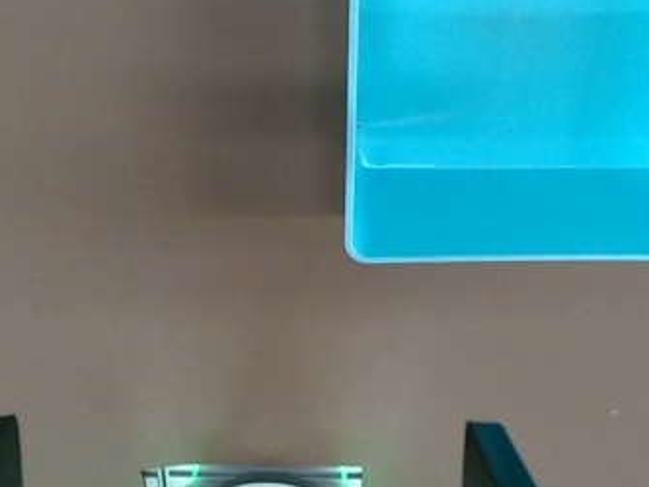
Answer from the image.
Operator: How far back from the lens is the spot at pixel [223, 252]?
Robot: The camera is 56.7 centimetres from the spot at pixel [223, 252].
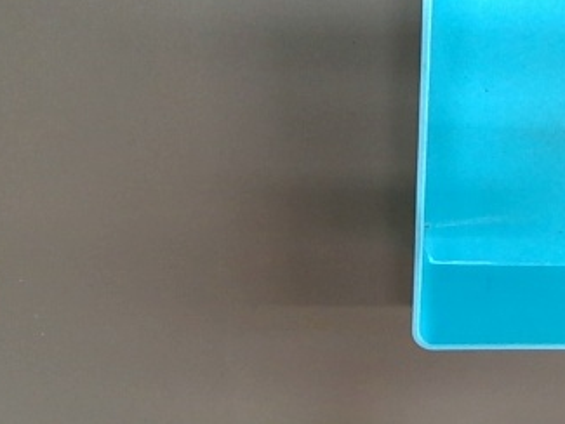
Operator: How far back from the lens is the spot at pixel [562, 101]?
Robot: The camera is 45.5 centimetres from the spot at pixel [562, 101].
